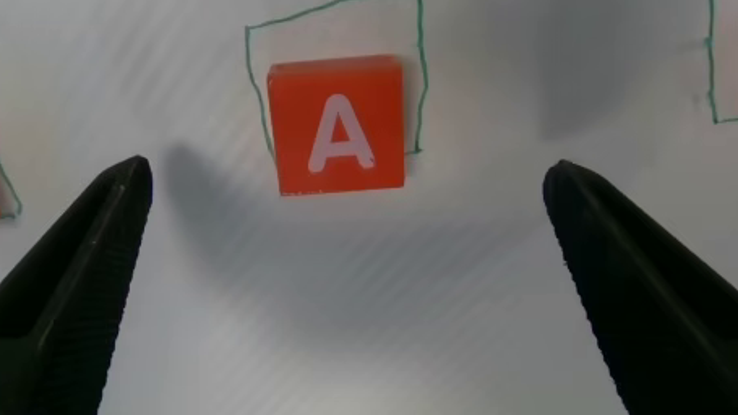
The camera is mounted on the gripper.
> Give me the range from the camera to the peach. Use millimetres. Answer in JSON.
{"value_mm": null}
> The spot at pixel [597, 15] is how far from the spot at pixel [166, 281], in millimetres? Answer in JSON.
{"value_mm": 131}
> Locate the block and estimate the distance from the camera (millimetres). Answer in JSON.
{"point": [339, 124], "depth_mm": 117}
